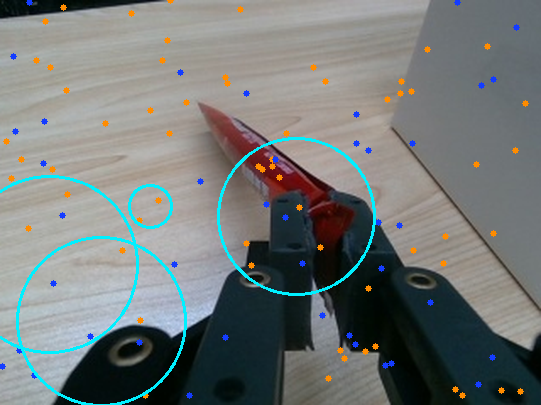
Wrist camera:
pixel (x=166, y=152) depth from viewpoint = 19.4 cm.
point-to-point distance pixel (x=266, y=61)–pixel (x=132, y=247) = 15.8 cm.
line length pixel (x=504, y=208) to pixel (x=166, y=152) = 16.0 cm.
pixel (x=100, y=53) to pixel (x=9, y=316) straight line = 18.6 cm.
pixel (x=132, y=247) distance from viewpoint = 15.8 cm.
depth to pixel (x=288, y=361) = 12.9 cm.
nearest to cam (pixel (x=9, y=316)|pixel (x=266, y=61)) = Pixel (x=9, y=316).
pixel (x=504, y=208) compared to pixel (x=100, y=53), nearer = Pixel (x=504, y=208).
